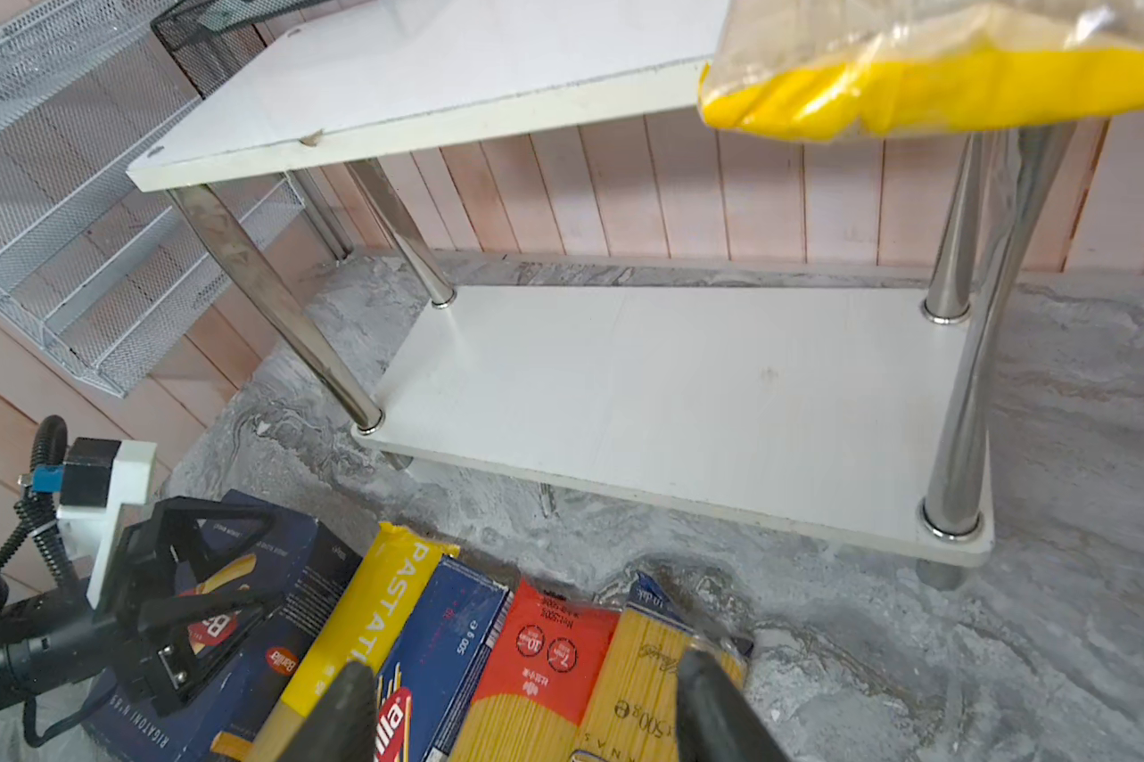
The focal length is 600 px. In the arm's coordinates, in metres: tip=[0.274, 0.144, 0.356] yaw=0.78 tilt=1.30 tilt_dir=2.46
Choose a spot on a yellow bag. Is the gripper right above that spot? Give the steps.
Yellow bag: at (941, 0)
Where the gripper would land: below the image
Offset right in the image ~ 0.106 m
Offset up in the image ~ 0.100 m
Image right, in the arm's axes = (cos(yaw), sin(yaw)) = (cos(0.78), sin(0.78)) = (0.711, 0.703)
Image up, in the arm's axes = (-sin(yaw), cos(yaw)) = (-0.703, 0.711)
Move = offset right * image right + offset up * image up = 0.106 * (0.711, 0.703) + 0.100 * (-0.703, 0.711) = (0.005, 0.146) m
Target = tip + move = (0.274, 0.144) + (0.005, 0.146) = (0.279, 0.290) m
Distance to move = sqrt(0.005**2 + 0.146**2) = 0.146 m
Lined up (within 0.02 m)? 0.146 >= 0.02, so no
